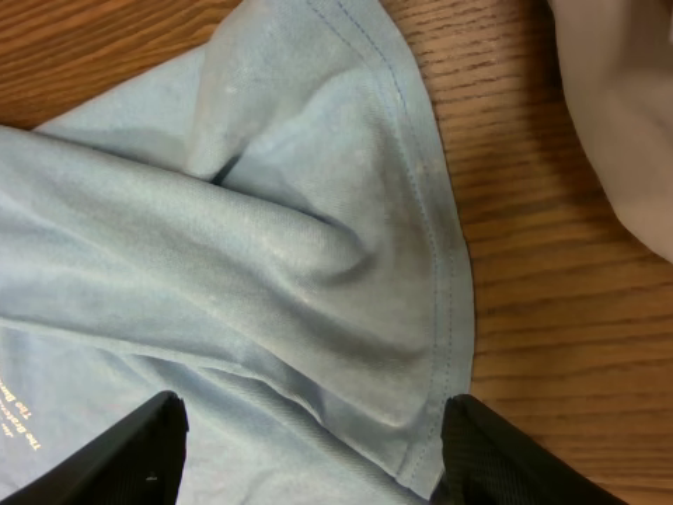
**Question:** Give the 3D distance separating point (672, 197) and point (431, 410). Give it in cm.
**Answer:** About 11.9 centimetres.

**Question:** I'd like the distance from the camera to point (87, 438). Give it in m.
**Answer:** Estimated at 0.250 metres.

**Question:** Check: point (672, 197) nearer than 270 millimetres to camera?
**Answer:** yes

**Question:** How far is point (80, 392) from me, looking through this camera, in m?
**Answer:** About 0.242 metres from the camera.

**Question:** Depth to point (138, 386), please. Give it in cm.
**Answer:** Point (138, 386) sits about 23.1 centimetres away.

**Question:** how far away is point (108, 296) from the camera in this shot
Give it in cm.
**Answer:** Depth: 22.2 centimetres.

